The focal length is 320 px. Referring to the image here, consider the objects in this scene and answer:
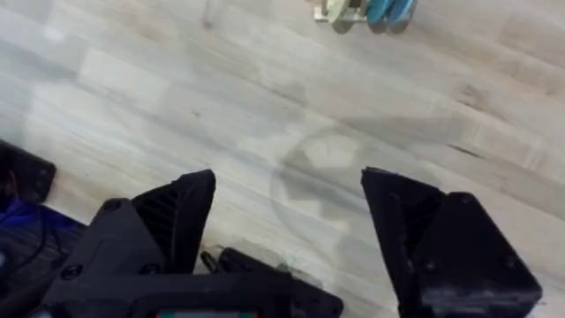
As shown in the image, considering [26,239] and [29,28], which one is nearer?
[29,28]

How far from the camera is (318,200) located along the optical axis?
18.89 inches

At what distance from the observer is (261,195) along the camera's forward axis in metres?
0.487

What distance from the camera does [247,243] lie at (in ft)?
1.633

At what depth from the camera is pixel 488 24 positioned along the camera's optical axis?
43.2cm

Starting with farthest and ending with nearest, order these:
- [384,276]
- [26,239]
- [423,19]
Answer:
[26,239] > [384,276] > [423,19]

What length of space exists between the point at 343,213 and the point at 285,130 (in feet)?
0.492

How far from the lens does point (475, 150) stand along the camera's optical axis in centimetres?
45.1

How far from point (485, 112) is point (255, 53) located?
1.089ft

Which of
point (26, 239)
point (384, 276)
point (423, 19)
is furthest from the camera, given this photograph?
point (26, 239)

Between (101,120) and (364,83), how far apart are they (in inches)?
15.81

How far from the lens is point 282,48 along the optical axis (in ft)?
1.515

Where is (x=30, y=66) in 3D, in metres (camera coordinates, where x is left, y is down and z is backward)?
(0.398, -0.137, -0.501)

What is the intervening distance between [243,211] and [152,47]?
0.281m

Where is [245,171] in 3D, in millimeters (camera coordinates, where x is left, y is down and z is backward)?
(61, 26, -486)

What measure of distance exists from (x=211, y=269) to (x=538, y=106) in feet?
1.705

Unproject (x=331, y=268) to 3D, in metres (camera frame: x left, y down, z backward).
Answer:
(-0.068, 0.172, -0.489)

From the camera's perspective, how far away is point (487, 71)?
0.439 meters

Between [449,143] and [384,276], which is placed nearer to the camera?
[449,143]

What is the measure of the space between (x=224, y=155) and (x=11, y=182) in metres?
0.345

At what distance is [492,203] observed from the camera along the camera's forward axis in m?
0.457

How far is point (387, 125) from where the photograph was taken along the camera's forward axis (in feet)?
1.505

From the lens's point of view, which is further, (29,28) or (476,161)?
(29,28)
